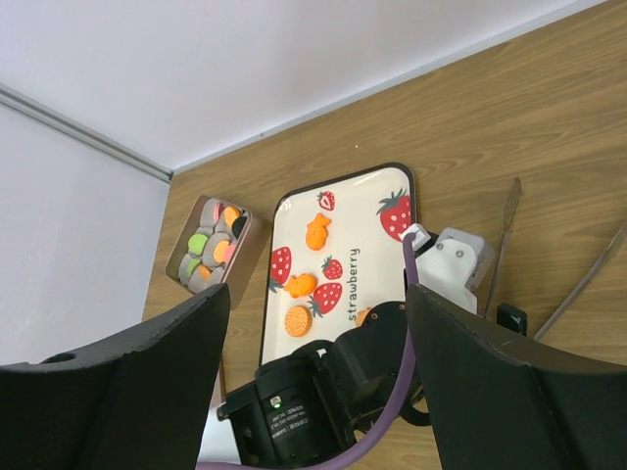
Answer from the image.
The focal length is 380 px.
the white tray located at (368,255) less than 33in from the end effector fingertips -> yes
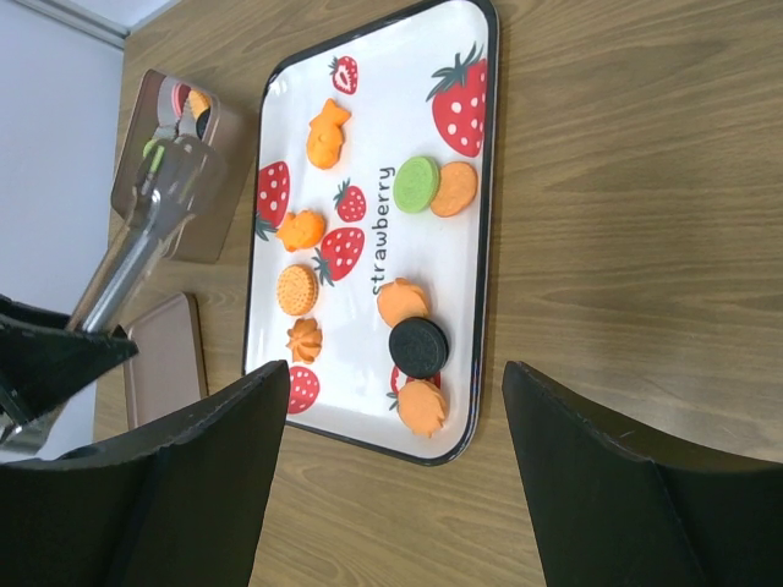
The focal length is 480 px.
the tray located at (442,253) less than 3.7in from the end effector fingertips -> no
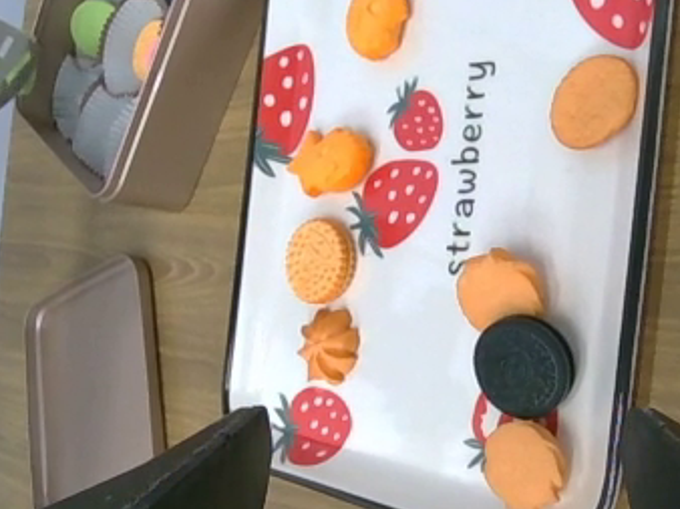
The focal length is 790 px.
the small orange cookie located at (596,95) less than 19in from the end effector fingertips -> yes
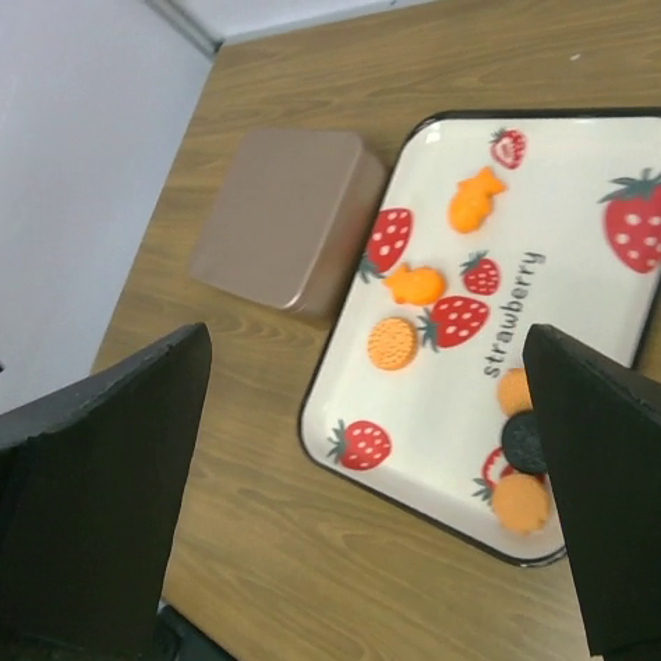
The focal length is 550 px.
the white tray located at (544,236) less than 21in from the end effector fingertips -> yes
